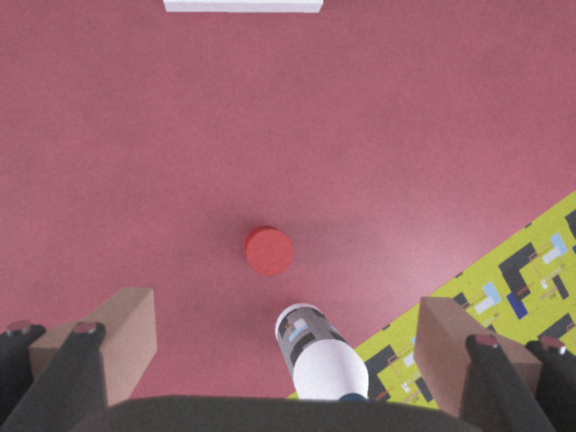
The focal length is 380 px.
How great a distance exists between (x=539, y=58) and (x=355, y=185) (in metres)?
0.284

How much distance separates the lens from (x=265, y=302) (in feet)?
1.386

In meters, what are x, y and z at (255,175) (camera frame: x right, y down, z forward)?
(-0.036, -0.044, 0.413)

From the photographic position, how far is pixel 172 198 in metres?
0.399

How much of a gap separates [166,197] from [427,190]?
0.982 ft

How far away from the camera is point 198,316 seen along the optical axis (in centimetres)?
41.1

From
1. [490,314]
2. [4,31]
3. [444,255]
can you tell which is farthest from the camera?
[490,314]

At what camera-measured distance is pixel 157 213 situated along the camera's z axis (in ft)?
1.305

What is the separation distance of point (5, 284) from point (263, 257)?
0.259 metres

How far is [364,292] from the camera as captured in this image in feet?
1.450

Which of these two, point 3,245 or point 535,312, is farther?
point 535,312

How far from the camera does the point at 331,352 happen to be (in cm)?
29.9

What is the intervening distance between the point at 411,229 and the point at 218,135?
0.249 metres

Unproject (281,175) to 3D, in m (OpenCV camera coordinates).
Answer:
(-0.007, -0.044, 0.418)

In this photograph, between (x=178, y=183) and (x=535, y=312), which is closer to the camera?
(x=178, y=183)

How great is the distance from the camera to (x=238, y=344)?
420mm

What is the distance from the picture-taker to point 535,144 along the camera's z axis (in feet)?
1.543

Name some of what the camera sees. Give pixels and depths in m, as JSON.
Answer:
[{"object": "cylinder", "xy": [268, 250], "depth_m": 0.374}, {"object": "bottle", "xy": [319, 356], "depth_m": 0.297}]
